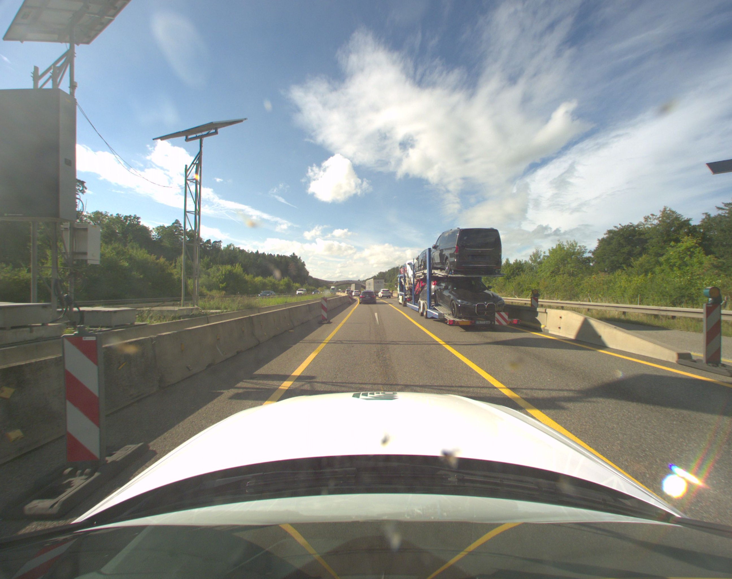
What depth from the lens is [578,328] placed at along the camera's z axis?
26.1 feet

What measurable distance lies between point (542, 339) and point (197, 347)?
9.04 m

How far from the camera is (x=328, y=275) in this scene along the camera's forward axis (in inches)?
510

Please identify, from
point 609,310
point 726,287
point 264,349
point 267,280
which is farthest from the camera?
point 267,280

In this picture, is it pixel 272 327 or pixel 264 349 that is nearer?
pixel 264 349

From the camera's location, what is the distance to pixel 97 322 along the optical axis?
551cm

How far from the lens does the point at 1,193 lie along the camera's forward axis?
14.8 ft

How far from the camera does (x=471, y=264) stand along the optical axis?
32.9ft

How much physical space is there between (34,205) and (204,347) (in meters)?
3.46

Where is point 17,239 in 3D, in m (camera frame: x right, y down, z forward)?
(-59.34, -8.01, 45.92)

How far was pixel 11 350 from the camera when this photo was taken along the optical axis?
12.0 feet

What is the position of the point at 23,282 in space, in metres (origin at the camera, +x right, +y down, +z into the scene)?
(-26.16, -0.41, 20.58)

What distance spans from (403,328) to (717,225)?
78.4m

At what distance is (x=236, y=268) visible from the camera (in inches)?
2075

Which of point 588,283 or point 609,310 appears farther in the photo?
point 588,283

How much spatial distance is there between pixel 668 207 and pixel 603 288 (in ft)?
186

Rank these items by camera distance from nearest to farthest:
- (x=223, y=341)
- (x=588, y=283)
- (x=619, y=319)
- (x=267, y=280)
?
(x=223, y=341)
(x=619, y=319)
(x=588, y=283)
(x=267, y=280)

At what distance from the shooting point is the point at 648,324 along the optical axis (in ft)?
35.2

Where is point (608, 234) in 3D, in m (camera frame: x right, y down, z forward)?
(64.12, -14.28, 73.92)

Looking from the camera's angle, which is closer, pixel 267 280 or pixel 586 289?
pixel 586 289

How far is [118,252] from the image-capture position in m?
31.2

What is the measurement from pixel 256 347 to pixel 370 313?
10.2 meters

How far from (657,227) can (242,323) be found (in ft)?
296
